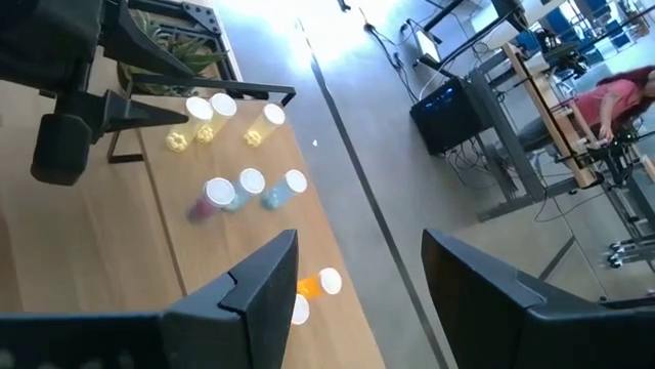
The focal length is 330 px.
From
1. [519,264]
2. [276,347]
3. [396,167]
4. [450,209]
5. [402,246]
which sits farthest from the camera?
[519,264]

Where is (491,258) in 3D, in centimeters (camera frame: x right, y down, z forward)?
(3.9, 1.8, 8.2)

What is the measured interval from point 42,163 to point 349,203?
1.75m

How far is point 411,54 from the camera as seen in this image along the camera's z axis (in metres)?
3.29

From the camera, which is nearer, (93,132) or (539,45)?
(93,132)

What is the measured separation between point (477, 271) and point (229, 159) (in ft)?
1.15

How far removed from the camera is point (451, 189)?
2.77 meters

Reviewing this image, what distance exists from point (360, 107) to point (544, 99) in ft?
4.51

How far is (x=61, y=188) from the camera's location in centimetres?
39.3

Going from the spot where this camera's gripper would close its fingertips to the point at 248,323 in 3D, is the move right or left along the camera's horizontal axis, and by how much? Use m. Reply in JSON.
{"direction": "left", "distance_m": 0.026}

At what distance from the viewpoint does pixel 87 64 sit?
24.9cm

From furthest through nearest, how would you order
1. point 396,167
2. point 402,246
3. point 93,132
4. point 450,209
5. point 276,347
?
point 450,209, point 396,167, point 402,246, point 93,132, point 276,347

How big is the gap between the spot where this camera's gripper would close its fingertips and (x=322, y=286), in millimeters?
230

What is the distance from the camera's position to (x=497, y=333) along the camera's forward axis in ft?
0.22

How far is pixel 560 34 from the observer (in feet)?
8.98

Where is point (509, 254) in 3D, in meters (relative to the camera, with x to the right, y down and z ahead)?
(1.558, 0.625, 2.946)

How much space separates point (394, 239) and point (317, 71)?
1230 mm

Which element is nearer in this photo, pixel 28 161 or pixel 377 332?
pixel 28 161

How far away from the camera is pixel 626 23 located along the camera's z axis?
9.477 ft

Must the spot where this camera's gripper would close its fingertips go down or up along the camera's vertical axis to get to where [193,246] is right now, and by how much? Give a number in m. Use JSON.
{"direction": "down", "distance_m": 0.041}

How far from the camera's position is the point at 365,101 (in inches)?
97.77

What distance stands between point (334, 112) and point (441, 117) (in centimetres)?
97.9

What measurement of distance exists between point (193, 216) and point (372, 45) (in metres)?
2.88

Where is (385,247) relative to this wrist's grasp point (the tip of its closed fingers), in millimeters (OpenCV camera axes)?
(294, 357, 1877)

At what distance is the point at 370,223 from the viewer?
1.99 metres

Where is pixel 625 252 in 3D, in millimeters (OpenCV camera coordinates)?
(3052, 713, 3444)

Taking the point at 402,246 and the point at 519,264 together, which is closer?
the point at 402,246
